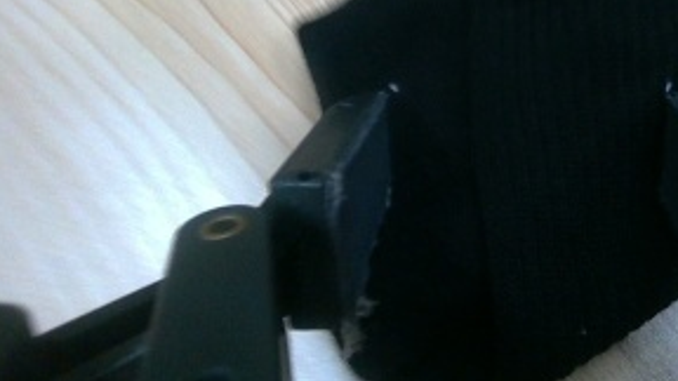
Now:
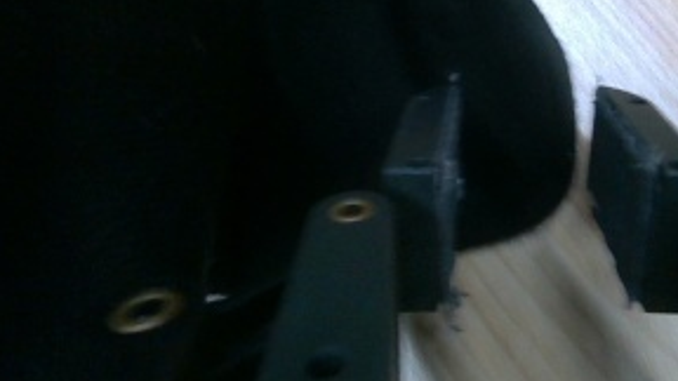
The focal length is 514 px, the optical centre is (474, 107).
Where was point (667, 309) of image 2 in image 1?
on the gripper
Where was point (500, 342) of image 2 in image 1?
out of view
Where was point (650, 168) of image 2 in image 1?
on the gripper
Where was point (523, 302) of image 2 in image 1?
out of view
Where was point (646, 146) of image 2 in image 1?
on the gripper
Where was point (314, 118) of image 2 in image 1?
out of view
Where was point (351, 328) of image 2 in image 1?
on the gripper
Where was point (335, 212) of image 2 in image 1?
on the gripper
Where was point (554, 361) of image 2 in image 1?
out of view
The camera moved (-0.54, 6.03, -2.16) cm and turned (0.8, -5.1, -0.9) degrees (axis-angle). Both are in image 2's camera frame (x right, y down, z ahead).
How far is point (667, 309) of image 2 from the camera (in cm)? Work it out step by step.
Match in image 1: it moves with the camera, so can't triangulate
Depth ≈ 7.5 cm
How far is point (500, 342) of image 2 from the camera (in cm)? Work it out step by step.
Match in image 1: out of view, so can't triangulate
Depth ≈ 10.1 cm
